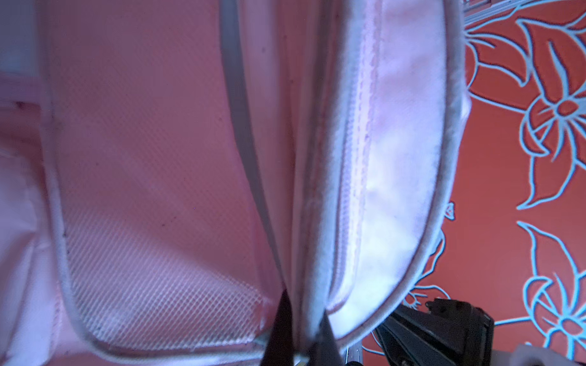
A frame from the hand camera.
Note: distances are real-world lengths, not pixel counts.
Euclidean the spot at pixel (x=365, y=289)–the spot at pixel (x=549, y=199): 58.7 centimeters
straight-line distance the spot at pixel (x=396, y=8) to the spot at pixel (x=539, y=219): 62.3 centimeters
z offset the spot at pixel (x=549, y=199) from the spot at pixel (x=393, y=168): 34.2 centimeters
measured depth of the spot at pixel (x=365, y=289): 10.3 centimeters
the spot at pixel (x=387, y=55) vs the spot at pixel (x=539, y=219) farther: the spot at pixel (x=539, y=219)
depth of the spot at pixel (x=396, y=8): 6.3 centimeters
